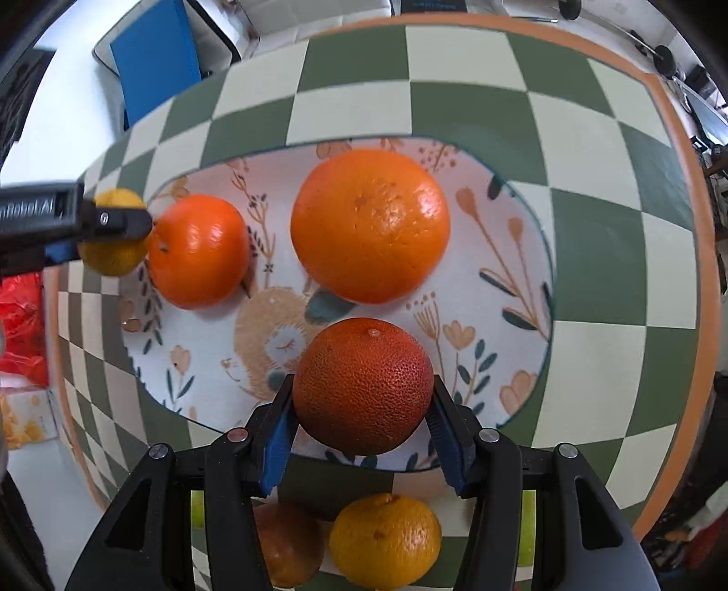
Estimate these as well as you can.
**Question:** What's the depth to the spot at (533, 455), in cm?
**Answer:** roughly 6.5 centimetres

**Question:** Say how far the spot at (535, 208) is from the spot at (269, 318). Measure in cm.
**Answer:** roughly 16.0 centimetres

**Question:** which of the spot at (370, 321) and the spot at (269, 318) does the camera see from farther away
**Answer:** the spot at (269, 318)

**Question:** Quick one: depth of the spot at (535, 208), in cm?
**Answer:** roughly 12.5 centimetres

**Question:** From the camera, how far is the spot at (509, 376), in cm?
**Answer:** roughly 11.0 centimetres

